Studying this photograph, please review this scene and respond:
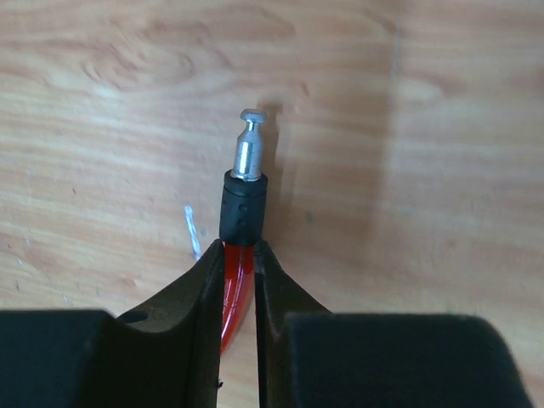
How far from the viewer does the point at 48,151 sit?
0.16 meters

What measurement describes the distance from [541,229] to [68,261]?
20.1 centimetres

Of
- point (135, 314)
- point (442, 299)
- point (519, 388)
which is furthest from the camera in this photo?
point (442, 299)

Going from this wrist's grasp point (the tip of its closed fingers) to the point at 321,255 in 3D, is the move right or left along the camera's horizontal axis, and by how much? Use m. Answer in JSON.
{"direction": "right", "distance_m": 0.032}

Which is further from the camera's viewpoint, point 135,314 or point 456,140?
point 456,140

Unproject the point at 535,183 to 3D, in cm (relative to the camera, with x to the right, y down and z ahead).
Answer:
(8.6, -0.7, 12.2)

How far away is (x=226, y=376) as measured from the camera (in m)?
0.18

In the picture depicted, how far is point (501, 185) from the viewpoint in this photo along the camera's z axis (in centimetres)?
12.5

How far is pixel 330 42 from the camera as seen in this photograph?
0.390 ft

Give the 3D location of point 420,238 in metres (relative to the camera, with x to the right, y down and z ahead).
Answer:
(0.055, 0.013, 0.138)

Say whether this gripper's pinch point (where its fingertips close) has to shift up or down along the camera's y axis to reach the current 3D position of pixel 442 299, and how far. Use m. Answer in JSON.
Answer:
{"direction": "down", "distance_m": 0.019}

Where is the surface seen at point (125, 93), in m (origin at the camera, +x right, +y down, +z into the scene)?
(-0.057, -0.043, 0.139)

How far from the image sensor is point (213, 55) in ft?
0.42

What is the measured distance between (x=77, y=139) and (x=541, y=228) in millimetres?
180

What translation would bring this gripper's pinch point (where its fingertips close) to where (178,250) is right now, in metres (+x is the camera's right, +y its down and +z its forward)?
(-0.029, 0.002, 0.013)

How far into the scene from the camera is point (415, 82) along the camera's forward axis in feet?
0.39

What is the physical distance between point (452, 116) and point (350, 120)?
1.27 inches

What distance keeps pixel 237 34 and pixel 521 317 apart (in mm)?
147

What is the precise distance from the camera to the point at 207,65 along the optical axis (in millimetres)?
129

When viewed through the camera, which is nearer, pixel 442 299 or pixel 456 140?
pixel 456 140

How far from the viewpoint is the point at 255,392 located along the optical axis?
185 mm

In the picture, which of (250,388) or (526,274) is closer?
(526,274)

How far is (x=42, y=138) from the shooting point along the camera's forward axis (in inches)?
6.09

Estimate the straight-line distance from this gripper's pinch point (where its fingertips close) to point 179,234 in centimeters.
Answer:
3.0

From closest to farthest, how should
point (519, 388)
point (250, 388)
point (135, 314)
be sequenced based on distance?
point (519, 388), point (135, 314), point (250, 388)

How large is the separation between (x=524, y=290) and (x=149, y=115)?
0.510ft
